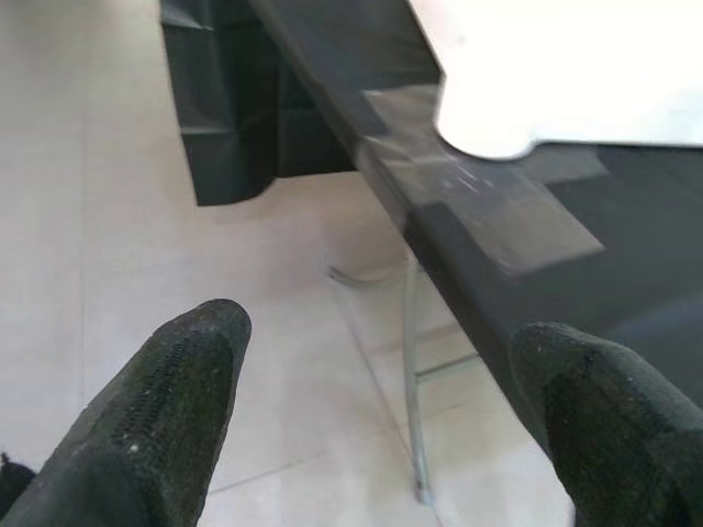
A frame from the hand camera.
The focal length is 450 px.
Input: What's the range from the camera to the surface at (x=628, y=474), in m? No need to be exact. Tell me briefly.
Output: The surface at (x=628, y=474) lies at roughly 0.06m from the camera.
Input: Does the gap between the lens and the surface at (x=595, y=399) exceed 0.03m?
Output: yep
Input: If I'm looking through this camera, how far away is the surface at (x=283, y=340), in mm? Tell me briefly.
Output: The surface at (x=283, y=340) is at a depth of 861mm.
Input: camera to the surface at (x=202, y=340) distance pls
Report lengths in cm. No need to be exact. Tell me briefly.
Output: From the viewpoint of this photo, the surface at (x=202, y=340) is 8cm away.
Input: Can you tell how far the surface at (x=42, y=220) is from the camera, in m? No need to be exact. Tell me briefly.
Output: The surface at (x=42, y=220) lies at roughly 0.96m from the camera.
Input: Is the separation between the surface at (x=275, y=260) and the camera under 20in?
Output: nope
